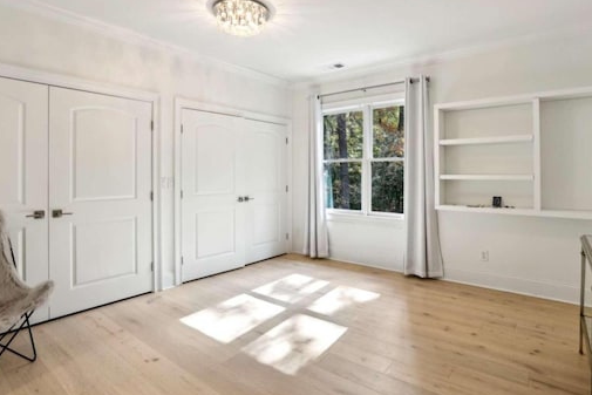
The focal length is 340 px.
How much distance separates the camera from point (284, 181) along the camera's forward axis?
528cm

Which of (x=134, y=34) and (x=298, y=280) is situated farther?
(x=298, y=280)

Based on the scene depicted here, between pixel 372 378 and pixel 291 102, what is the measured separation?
4122mm

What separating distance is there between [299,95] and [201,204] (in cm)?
230

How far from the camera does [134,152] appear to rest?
137 inches

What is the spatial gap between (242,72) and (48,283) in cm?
319

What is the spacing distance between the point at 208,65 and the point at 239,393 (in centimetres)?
350

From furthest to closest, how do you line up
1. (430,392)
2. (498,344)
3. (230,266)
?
(230,266) → (498,344) → (430,392)

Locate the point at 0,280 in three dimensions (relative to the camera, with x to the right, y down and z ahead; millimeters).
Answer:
(-2078, 581, 2532)

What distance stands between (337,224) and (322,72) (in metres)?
2.15

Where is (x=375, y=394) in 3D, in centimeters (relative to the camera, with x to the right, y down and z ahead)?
(46, 112, 198)

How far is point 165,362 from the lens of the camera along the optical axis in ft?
7.72

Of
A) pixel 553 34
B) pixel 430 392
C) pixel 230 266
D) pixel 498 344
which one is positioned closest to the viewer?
pixel 430 392

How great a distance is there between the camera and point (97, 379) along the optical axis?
2184 mm

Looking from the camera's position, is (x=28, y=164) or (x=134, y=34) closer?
(x=28, y=164)

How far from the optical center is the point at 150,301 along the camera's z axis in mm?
3458

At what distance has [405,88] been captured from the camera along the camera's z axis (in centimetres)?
410

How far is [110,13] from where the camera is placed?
2930 mm

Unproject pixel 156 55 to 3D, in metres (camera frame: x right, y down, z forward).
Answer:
(-1.47, -1.51, 3.61)

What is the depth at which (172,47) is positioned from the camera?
3673mm

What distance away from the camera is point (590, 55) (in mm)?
3004

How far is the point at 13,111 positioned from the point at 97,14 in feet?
3.47

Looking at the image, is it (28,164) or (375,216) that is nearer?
(28,164)
